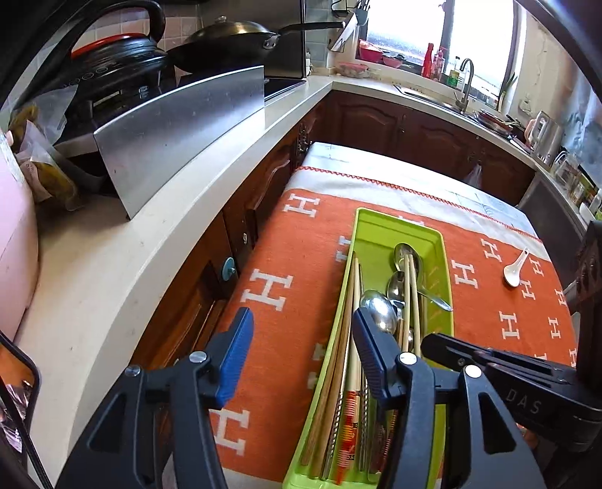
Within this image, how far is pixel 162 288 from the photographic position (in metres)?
0.163

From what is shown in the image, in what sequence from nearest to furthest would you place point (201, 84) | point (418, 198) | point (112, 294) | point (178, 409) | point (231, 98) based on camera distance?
point (178, 409) < point (112, 294) < point (201, 84) < point (231, 98) < point (418, 198)

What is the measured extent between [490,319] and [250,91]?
0.507m

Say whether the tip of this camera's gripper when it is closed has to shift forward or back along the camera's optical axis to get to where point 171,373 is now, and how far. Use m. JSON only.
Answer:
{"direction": "back", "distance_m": 0.059}

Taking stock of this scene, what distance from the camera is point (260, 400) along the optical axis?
0.565 feet

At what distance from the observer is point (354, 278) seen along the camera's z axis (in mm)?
248

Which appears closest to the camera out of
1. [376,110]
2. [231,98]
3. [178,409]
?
[178,409]

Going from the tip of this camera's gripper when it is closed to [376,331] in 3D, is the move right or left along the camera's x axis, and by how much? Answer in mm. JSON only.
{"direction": "right", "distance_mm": 35}

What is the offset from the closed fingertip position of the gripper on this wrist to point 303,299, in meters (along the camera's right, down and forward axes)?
(0.005, 0.012, 0.110)

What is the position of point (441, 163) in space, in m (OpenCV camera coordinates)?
(0.650, -0.421, 0.852)

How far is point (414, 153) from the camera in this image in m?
0.868

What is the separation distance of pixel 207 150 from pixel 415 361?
29.3 centimetres

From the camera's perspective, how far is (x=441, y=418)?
0.135m

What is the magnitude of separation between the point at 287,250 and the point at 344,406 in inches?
7.31

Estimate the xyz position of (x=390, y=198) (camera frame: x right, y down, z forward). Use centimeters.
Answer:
(15.6, -9.8, 37.0)

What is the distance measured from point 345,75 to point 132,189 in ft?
4.029

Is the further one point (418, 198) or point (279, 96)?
point (279, 96)

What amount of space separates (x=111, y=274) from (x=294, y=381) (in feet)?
0.584

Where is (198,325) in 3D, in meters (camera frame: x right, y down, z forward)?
(-0.138, 0.096, 0.286)

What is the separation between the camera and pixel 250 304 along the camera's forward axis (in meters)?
0.231

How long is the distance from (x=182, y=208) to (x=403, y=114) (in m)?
0.953

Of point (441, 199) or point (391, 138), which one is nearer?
point (441, 199)

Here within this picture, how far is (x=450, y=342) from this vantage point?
12.4cm

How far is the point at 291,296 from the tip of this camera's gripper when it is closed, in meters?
0.112

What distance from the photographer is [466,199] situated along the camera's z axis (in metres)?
0.416

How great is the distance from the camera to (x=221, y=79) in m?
0.225

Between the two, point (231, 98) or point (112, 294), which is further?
point (231, 98)
